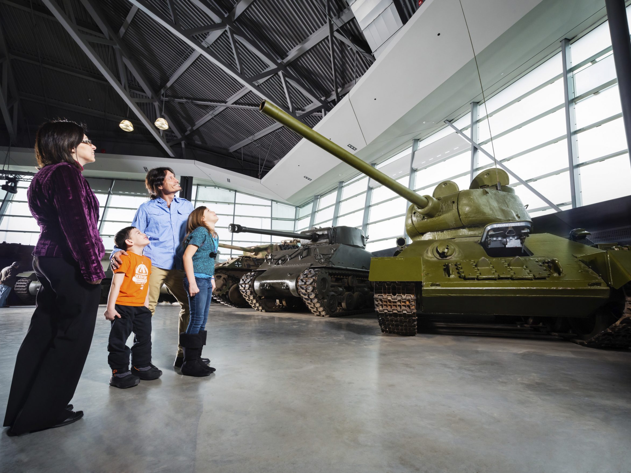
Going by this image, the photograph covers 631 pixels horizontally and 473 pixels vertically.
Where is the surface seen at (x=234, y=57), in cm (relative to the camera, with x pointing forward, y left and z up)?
(1278, 315, 698)

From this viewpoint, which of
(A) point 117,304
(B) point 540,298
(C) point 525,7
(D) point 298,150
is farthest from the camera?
(D) point 298,150

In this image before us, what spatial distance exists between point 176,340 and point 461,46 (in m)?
9.53

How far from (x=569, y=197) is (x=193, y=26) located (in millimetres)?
13275

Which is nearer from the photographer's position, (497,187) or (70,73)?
(497,187)

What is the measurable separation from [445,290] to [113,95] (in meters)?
19.2

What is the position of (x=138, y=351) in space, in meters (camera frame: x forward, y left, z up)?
(2.45, 1.33, -0.86)

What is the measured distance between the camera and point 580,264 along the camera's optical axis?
3.98 meters

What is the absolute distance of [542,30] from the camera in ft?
27.6

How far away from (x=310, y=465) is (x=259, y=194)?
2081 centimetres

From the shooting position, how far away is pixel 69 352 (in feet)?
5.36

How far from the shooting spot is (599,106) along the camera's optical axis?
780 cm

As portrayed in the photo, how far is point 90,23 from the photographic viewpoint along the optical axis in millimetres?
13302

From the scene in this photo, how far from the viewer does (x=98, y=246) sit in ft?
5.59

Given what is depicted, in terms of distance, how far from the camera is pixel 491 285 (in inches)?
156

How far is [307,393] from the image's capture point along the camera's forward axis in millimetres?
2166

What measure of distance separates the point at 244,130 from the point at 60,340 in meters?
17.9

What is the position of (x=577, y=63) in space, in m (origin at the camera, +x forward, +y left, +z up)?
(8.51, -6.78, 4.46)

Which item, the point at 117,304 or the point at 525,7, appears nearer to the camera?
the point at 117,304

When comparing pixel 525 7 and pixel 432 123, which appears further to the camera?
pixel 432 123

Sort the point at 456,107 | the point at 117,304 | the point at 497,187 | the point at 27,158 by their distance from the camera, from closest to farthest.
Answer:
the point at 117,304, the point at 497,187, the point at 456,107, the point at 27,158

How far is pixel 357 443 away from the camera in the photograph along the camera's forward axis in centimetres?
149

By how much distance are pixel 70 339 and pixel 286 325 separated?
14.7ft
